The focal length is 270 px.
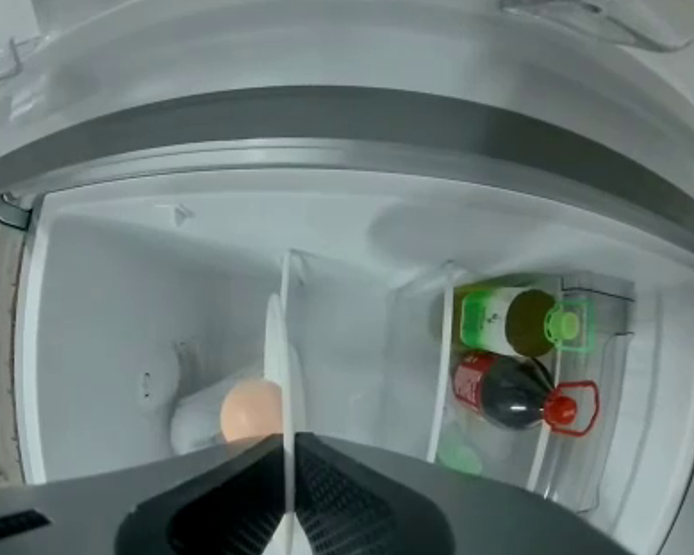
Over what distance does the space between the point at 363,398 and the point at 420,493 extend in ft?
1.80

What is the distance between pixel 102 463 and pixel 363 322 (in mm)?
530

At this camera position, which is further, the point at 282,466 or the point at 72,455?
the point at 72,455

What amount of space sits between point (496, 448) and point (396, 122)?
594mm

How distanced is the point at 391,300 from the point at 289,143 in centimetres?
49.7

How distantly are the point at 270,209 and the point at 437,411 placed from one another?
29.2 centimetres

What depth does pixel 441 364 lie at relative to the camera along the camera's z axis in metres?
0.32

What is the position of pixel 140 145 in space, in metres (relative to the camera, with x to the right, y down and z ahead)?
(-0.110, -0.078, 0.117)

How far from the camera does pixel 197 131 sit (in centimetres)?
11.6

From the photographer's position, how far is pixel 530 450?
1.381ft

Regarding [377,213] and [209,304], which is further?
[209,304]

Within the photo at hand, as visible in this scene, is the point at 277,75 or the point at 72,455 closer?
the point at 277,75

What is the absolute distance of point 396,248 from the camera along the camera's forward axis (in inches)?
12.13

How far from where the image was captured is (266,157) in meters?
0.14

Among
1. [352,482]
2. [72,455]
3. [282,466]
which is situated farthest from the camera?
[72,455]

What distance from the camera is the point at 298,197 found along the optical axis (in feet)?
0.64

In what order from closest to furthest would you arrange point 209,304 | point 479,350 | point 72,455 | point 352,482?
point 352,482 → point 72,455 → point 479,350 → point 209,304

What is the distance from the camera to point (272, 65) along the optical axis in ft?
0.30

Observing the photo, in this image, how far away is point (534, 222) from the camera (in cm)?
20.7

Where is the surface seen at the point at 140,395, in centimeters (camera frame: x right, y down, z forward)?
(-29.1, 16.5, 28.9)

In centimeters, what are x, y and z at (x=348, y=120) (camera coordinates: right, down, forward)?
(0.3, -7.1, 11.7)

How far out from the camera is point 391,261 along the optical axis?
1.189ft

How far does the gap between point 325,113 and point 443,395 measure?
0.31 meters
